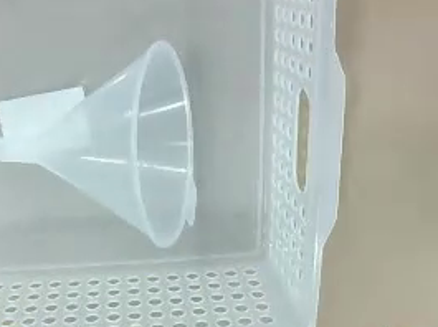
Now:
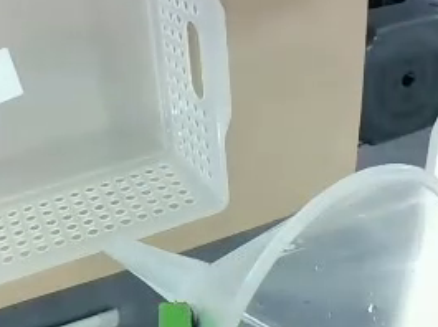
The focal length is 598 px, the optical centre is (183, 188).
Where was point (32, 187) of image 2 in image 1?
[87, 260]
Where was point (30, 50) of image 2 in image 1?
[110, 95]
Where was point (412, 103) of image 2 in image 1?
out of view
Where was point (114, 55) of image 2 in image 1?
[212, 122]
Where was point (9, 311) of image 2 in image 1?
out of view
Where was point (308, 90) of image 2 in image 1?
out of view
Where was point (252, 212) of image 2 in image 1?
out of view
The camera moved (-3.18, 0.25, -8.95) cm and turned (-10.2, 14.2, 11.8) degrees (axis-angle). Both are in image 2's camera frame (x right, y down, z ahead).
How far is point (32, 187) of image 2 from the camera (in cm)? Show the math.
Match in image 1: (87, 260)
Lens distortion: small
Without the rotation = (87, 260) rotated by (10.2, -14.2, -11.8) degrees = (-65, 190)
Disparity in x = -65 − 32 = -97 px
Pixels from centre = -65 − 183 = -248 px
Depth = (focal length × move right − pixels from centre × move ahead) ÷ disparity = (598 × (-3.18) − (-248) × (-8.95)) ÷ (-97) = (-1901.64 − 2219.6) ÷ (-97) = -4121.24 ÷ (-97) = 42.5 cm
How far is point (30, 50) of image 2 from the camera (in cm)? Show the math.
Match in image 1: (110, 95)
Lens distortion: too large to triangulate
Depth by eye ≈ 38.4 cm
